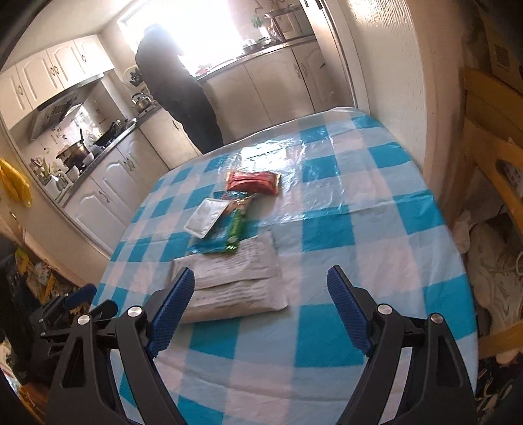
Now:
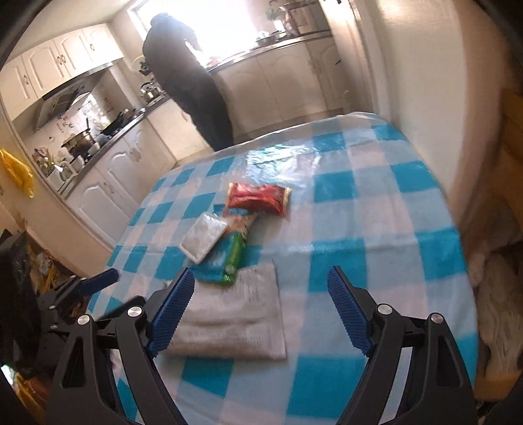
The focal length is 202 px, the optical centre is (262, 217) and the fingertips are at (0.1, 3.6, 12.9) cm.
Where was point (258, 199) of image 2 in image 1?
[254, 182]
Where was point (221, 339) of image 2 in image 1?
[228, 299]
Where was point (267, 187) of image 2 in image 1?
[261, 173]
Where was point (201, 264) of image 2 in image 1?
[206, 239]
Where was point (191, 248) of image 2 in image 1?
[195, 228]
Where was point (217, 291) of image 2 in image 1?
[222, 259]
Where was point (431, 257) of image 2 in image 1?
[409, 214]
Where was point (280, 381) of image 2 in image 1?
[285, 332]
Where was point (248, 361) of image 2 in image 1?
[254, 316]
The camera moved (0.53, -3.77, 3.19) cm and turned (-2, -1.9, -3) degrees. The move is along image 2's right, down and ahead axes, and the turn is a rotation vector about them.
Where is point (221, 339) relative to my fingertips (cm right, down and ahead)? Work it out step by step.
Same point in image 1: (228, 299)
Lens distortion: too large to triangulate
Depth ≈ 15.2 cm
Right of the camera ≈ -3.6 cm
Down from the camera ≈ 10.7 cm
From the fingertips = (right, down, depth) − fingertips = (-3.6, 10.7, 15.2) − (0.1, 3.6, 12.9) = (-3.7, 7.1, 2.3) cm
If I closed now, would that point be between the fingertips? no
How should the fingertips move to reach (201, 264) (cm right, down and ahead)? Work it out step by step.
Same point in image 1: (206, 239)
Lens distortion: small
With the camera's turn undone = (206, 239) rotated by (2, 1.9, 3) degrees = (212, 229)
Disparity in y = 229 − 264 = -35 px
Pixels from centre = 229 − 217 = 12 px
Depth = (focal length × move down − pixels from centre × move ahead) ÷ disparity = (202 × (-3.77) − 12 × 3.19) ÷ (-35) = (-761.54 − 38.28) ÷ (-35) = -799.82 ÷ (-35) = 22.9 cm
Right of the camera ≈ -7.3 cm
Down from the camera ≈ 5.6 cm
From the fingertips = (right, down, depth) − fingertips = (-7.3, 5.6, 22.9) − (0.1, 3.6, 12.9) = (-7.4, 2.0, 10.0) cm
If I closed now, would that point be between the fingertips? no
